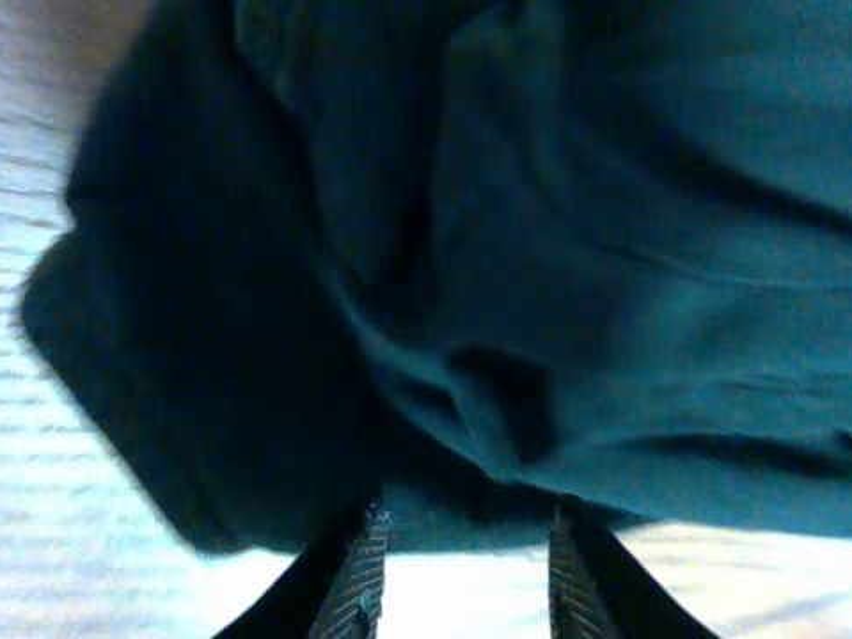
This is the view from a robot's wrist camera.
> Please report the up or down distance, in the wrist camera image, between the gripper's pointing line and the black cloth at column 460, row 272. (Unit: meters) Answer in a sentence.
In the eye-in-hand camera, the up/down gap between the gripper's aim and the black cloth at column 460, row 272 is 0.035 m up.
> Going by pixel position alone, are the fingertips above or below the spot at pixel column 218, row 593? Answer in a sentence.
In the picture, the fingertips are above the spot at pixel column 218, row 593.
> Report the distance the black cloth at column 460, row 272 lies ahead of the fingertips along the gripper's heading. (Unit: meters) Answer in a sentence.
The forward offset of the black cloth at column 460, row 272 from the gripper's fingertips along the gripper's axis is 0.026 m.
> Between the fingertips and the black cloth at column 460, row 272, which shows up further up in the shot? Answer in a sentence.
The black cloth at column 460, row 272 is further up in the shot.
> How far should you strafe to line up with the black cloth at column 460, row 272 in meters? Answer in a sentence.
The sideways correction needed to align the end effector with the black cloth at column 460, row 272 is 0.002 m to the right.
